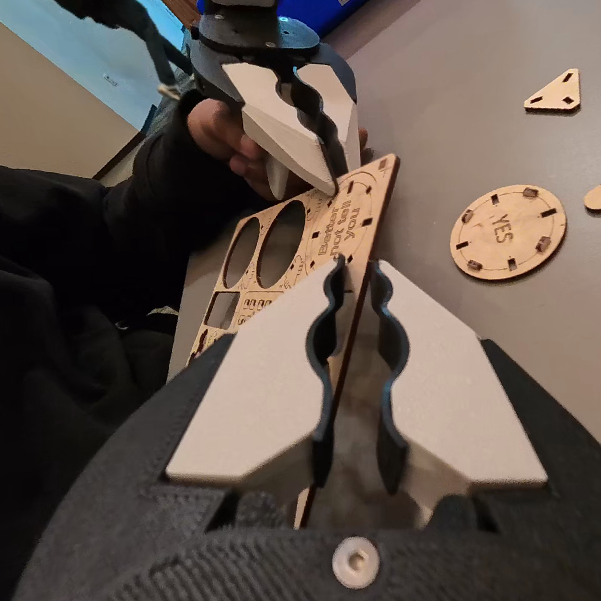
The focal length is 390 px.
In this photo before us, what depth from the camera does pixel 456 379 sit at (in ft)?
0.258

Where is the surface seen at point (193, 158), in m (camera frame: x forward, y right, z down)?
(0.318, -0.080, -0.112)

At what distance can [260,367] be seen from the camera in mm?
88

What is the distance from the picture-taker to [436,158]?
0.226m

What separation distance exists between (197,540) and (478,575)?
0.037 metres

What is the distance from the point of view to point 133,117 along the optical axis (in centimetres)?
409.8

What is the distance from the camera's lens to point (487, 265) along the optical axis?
6.64 inches

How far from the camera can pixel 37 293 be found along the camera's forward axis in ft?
1.025

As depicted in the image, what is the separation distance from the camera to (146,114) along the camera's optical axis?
13.878 ft

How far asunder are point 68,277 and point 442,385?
1.235 feet

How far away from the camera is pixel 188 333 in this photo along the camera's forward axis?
1.063 feet

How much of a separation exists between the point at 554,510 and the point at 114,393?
11.82 inches

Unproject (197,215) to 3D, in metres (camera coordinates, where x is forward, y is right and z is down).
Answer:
(0.357, -0.087, -0.076)

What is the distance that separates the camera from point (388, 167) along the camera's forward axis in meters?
0.150

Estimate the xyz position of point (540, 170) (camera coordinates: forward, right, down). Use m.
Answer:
(0.173, 0.119, -0.065)
